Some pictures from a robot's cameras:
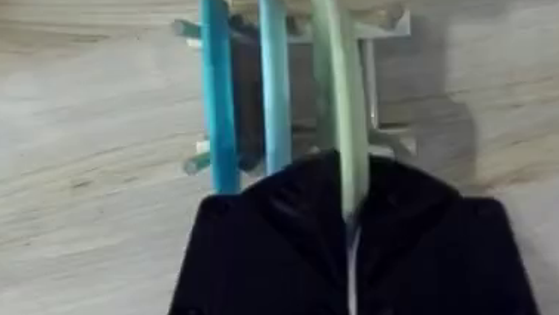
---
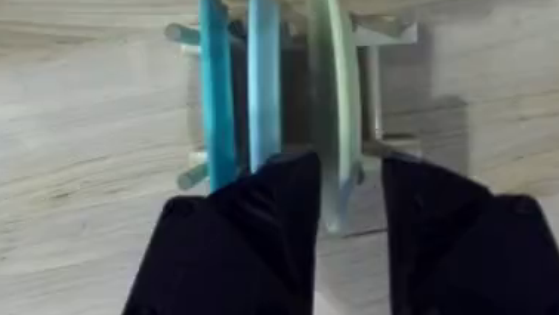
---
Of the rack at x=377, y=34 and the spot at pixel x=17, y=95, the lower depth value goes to the rack at x=377, y=34.
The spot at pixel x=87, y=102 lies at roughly 31.9 cm from the camera.
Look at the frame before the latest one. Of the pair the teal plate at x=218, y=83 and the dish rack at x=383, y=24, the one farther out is the dish rack.
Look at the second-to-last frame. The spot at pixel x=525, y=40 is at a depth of 30.1 cm.
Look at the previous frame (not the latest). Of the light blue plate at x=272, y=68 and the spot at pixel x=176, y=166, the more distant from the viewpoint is the spot at pixel x=176, y=166.
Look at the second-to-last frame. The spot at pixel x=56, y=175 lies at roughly 34.9 cm from the camera.
